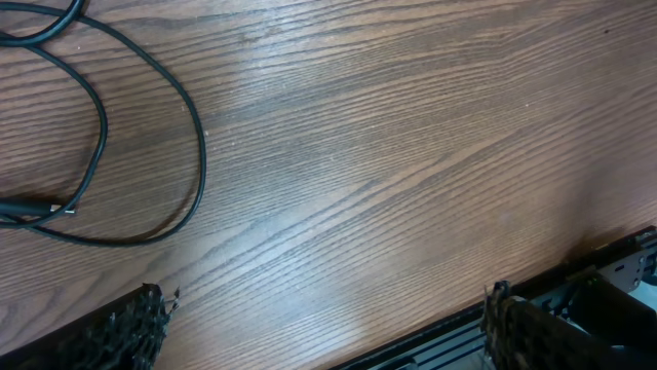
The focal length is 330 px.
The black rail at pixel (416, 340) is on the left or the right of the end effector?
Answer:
right
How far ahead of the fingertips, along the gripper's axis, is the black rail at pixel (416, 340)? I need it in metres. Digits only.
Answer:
0.194
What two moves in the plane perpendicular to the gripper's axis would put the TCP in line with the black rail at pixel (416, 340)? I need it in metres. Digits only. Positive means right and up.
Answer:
[0.099, -0.255]
